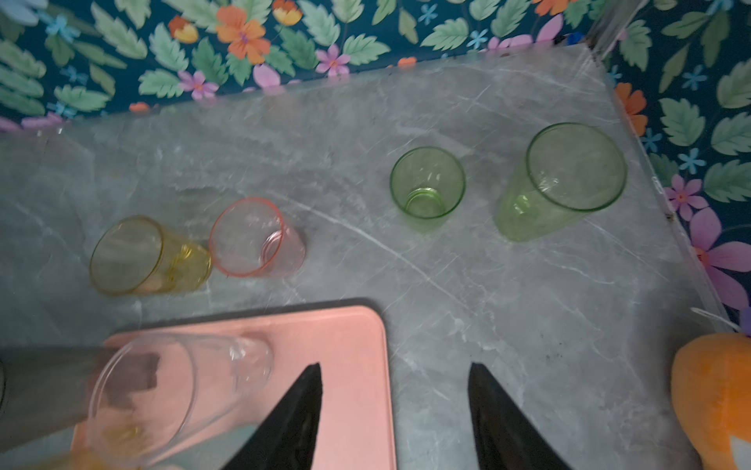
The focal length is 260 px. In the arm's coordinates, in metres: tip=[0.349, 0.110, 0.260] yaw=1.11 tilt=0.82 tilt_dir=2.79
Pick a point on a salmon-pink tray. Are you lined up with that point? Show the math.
Salmon-pink tray: pixel (337, 338)
Spot straight below the gripper: (412, 343)
Gap right in the image ≈ -0.093 m
Gap up in the image ≈ 0.006 m
Image right, in the arm's axes = (cos(yaw), sin(yaw)) = (cos(1.11), sin(1.11)) = (0.445, 0.896)
Image up, in the arm's axes = (-sin(yaw), cos(yaw)) = (-0.896, 0.445)
Move = gap right × image right + gap up × image up = -0.093 × (0.445, 0.896) + 0.006 × (-0.896, 0.445) = (-0.047, -0.081) m
New position = tip + move = (0.349, 0.110) + (-0.047, -0.081) = (0.302, 0.029) m
Distance to move = √((-0.047)² + (-0.081)²) = 0.094 m
Lined up (within 0.02 m)? 0.094 ≥ 0.02, so no
